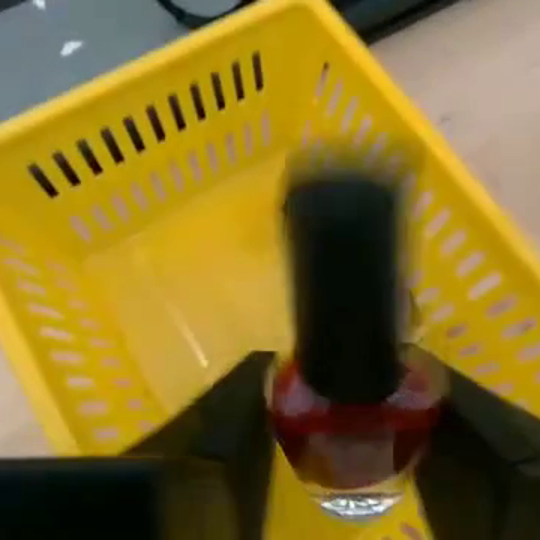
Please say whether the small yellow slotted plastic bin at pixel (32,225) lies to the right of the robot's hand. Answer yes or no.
no
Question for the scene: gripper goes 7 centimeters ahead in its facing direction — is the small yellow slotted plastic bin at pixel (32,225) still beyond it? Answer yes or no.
no
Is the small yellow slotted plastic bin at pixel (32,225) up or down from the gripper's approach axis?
up
